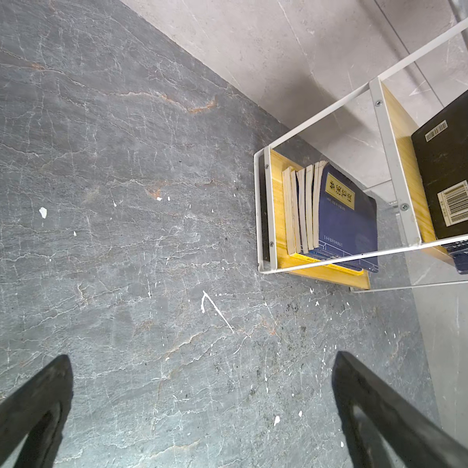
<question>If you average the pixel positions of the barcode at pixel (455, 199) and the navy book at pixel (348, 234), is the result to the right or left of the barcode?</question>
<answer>left</answer>
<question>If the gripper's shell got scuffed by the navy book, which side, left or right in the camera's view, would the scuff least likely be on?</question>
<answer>left</answer>
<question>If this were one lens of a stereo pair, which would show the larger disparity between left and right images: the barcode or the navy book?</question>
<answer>the barcode</answer>
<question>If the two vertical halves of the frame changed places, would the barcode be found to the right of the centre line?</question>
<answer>no</answer>
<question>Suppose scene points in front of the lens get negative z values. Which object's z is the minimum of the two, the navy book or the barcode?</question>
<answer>the navy book</answer>
